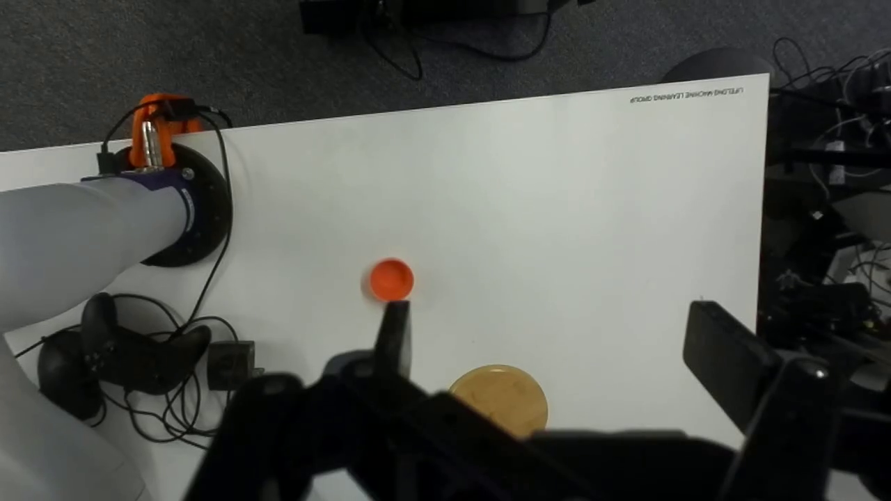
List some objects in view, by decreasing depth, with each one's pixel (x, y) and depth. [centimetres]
black power adapter: [230, 364]; 68.4 cm
black game controller: [71, 364]; 68.3 cm
orange clamp: [166, 130]; 63.6 cm

